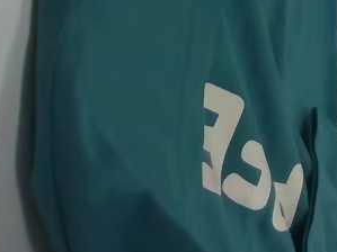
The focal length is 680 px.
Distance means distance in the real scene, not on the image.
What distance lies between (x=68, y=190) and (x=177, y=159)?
0.085 m

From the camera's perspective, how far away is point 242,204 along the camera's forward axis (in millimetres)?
361

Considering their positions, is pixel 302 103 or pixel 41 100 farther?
pixel 302 103

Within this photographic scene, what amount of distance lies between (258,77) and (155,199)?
0.571 ft

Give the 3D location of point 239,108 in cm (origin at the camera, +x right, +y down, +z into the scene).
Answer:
(3.6, -0.9, 34.8)

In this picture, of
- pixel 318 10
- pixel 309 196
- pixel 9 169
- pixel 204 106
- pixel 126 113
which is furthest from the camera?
pixel 318 10

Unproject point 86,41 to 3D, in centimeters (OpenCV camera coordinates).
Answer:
(-2.6, -2.7, 21.7)

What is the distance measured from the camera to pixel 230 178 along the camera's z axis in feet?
1.149

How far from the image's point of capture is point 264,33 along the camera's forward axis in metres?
0.393

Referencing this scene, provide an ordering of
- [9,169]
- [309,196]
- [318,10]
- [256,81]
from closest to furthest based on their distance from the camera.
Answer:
[9,169] < [256,81] < [309,196] < [318,10]

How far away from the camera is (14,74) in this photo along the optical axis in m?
0.212

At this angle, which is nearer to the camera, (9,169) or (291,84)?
(9,169)

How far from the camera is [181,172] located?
290mm

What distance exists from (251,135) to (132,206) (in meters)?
0.145

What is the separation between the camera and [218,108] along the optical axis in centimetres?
33.3

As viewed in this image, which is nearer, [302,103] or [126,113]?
[126,113]

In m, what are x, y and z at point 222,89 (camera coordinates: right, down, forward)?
(0.026, -0.018, 0.335)

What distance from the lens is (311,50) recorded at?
552 millimetres

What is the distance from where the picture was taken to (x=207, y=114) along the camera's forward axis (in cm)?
32.4

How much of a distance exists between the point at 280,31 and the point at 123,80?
9.49 inches

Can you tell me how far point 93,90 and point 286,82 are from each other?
0.265 m

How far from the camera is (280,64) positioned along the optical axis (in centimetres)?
44.5

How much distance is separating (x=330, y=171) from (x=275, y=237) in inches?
4.70
